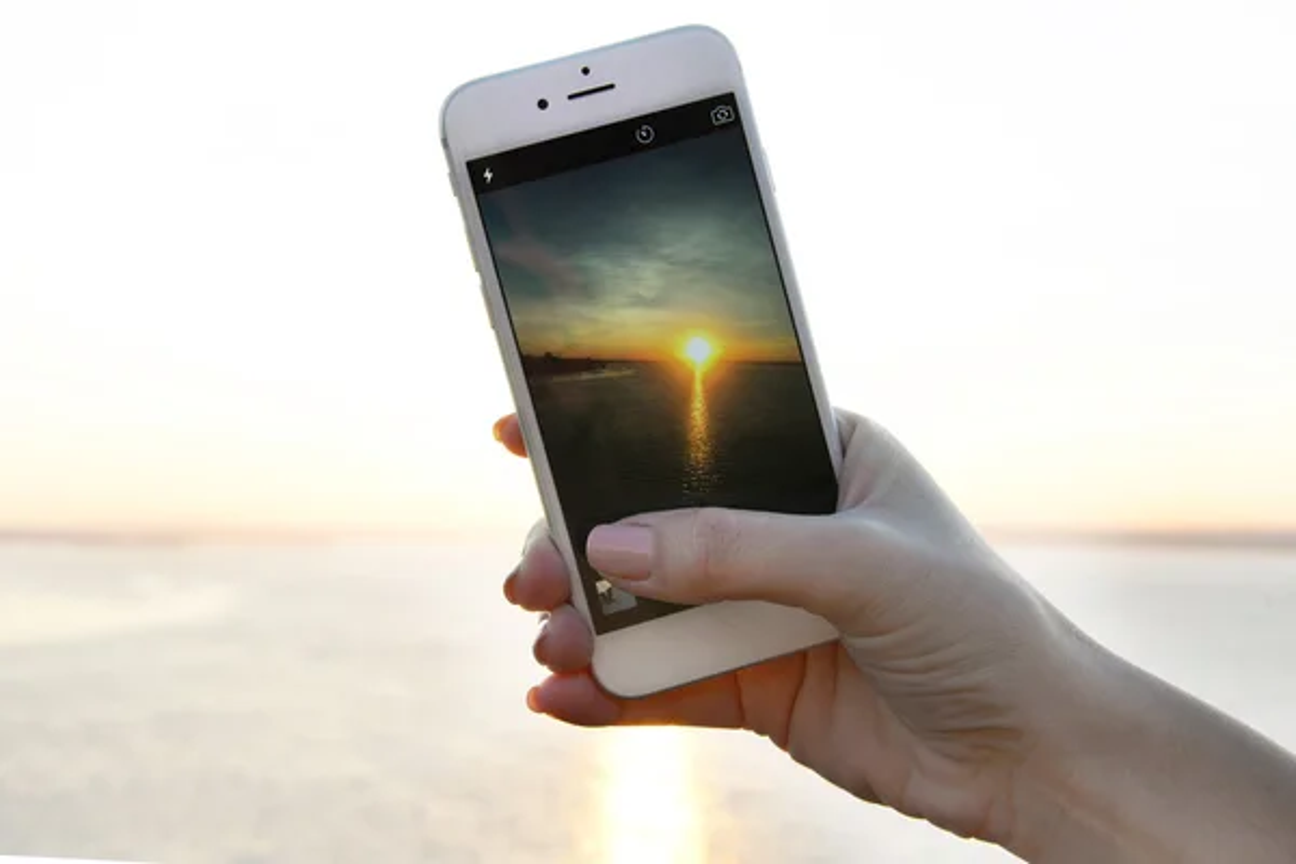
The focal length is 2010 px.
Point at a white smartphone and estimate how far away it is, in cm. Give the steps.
Position in the image: (649, 325)
Edges: (590, 52), (713, 675)
Span in the image = √((713 − 590)² + (675 − 52)²) = 635 px
Real span ≈ 13.4 cm
Depth = focal length × real span / span in the image = 2010 × 13.4 / 635 = 42.4 cm
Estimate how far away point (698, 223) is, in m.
0.422
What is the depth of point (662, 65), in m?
0.430
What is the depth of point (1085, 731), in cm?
41.8
